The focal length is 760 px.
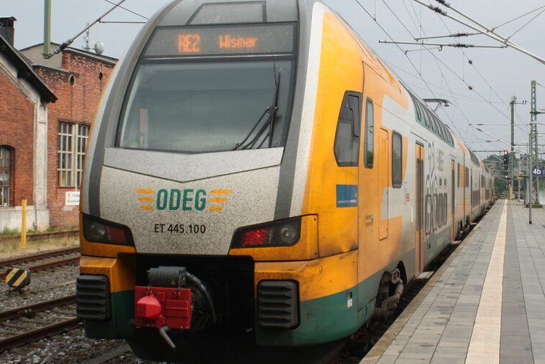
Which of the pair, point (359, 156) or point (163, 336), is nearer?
point (163, 336)

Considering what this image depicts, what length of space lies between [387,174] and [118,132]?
9.74ft

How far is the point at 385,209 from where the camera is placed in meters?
7.73

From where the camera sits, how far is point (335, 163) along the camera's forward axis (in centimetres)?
603

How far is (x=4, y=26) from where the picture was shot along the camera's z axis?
30205mm

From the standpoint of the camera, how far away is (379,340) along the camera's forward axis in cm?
748

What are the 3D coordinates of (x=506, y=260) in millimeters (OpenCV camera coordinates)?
(4975, 1660, 16177)

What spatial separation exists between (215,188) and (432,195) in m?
7.48

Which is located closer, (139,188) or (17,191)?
(139,188)

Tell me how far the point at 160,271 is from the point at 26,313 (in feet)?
17.4

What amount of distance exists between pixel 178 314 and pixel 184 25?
102 inches

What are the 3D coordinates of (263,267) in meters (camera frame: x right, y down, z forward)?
(-0.06, 0.62, 5.63)

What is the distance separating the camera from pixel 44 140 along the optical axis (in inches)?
1072

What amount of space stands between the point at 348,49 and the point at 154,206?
7.47 ft

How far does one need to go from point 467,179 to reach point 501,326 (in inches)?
638

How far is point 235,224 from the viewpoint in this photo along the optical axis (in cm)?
566

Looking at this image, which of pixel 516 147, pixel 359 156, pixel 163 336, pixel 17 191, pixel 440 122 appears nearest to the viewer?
pixel 163 336

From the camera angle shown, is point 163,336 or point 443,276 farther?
point 443,276

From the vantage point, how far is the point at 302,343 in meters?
5.71

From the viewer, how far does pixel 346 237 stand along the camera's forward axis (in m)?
6.15

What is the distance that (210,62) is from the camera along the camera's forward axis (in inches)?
252

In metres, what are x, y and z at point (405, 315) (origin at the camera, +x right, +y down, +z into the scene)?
(1.59, 1.59, 9.14)

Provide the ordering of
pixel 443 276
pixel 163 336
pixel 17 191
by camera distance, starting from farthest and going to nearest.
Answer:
pixel 17 191 > pixel 443 276 > pixel 163 336
